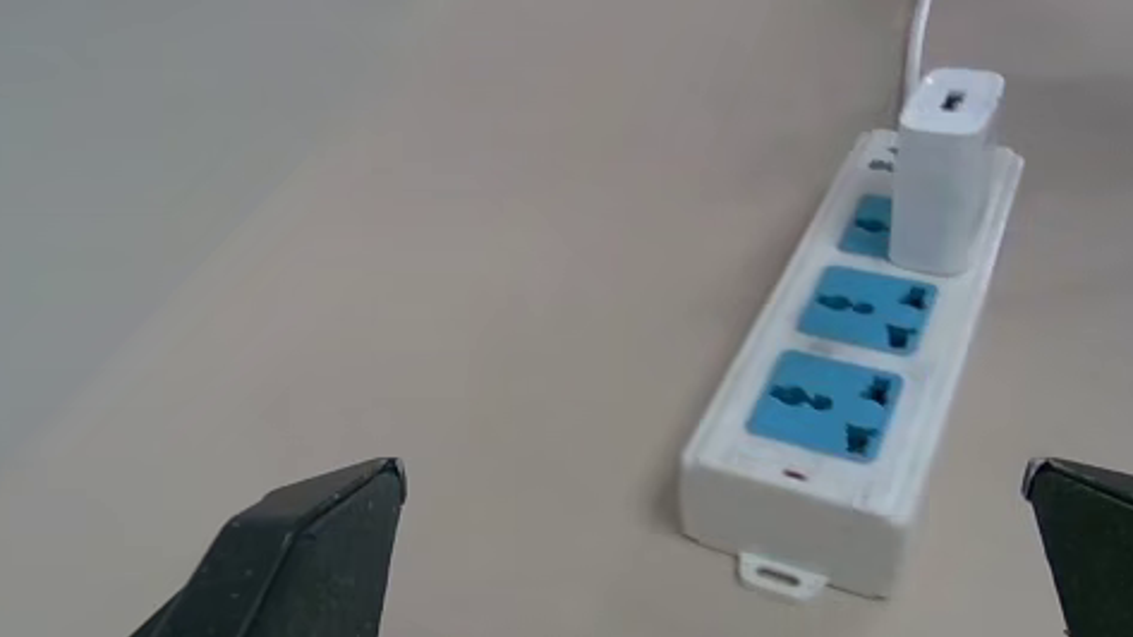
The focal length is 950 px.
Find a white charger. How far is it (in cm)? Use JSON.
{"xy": [949, 113], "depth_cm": 25.9}
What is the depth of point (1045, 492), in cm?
10.1
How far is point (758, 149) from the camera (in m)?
0.38
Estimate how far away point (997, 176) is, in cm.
31.4
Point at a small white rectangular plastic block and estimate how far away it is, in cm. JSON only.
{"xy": [810, 516], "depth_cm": 22.5}
